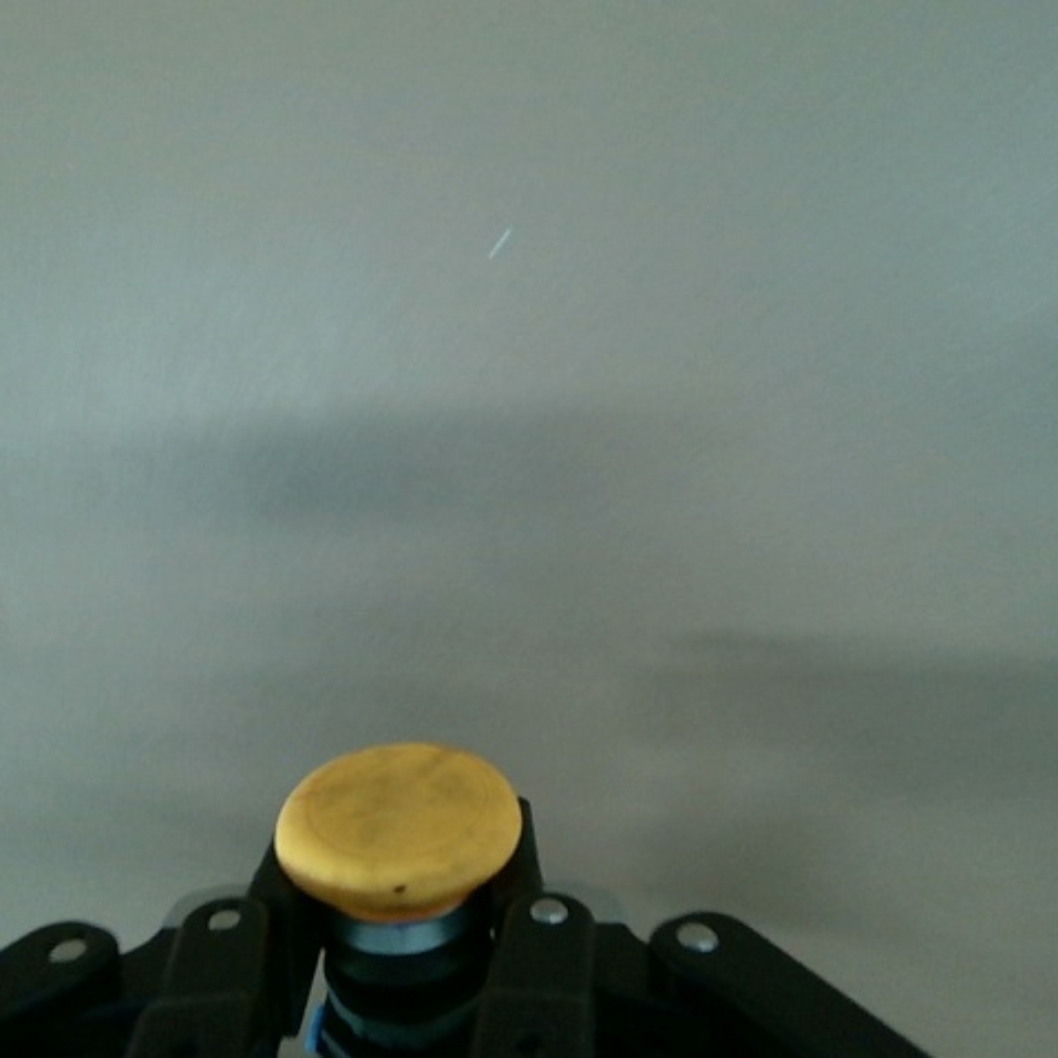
1. is the button at (394, 829) thinner than 2 centimeters across
Yes or no?
no
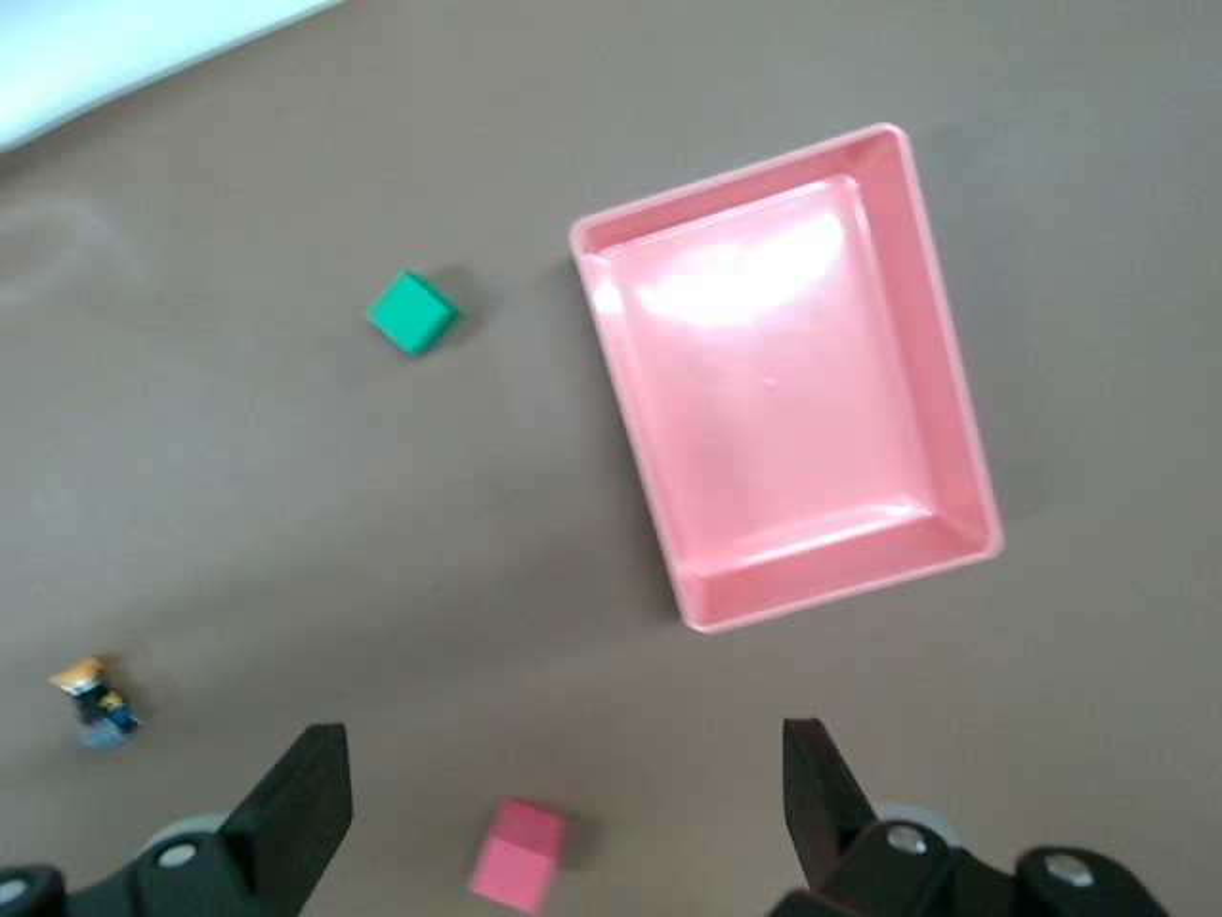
2. is the pink tray at (770, 310) thinner than 10 centimeters across
Yes or no?
no
